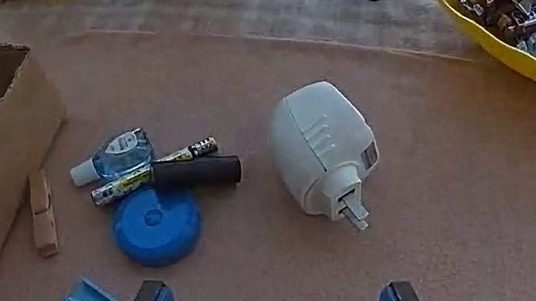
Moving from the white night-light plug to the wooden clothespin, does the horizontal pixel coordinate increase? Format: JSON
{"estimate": "no"}
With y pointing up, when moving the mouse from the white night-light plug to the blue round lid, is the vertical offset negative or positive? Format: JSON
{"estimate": "negative"}
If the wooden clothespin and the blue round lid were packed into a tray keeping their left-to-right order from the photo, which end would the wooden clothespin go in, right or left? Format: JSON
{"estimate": "left"}
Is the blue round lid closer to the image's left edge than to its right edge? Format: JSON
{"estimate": "yes"}
